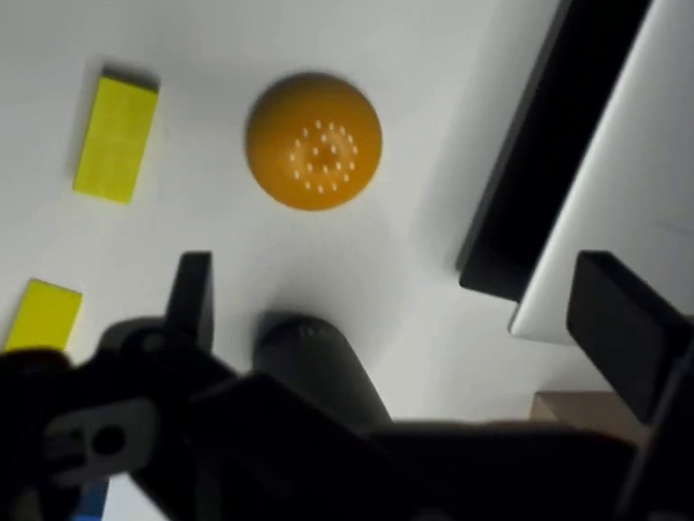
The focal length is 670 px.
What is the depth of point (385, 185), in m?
0.361
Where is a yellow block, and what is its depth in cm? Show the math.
Pixel: (120, 115)
Opposite edges: (101, 196), (129, 83)
Span in the image = √((129 - 101)² + (196 - 83)²) = 116 px
Physical span ≈ 5.8 cm
Distance = focal length × physical span / span in the image = 670 × 5.8 / 116 = 33.5 cm
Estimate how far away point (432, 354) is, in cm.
39.9
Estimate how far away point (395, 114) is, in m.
0.349
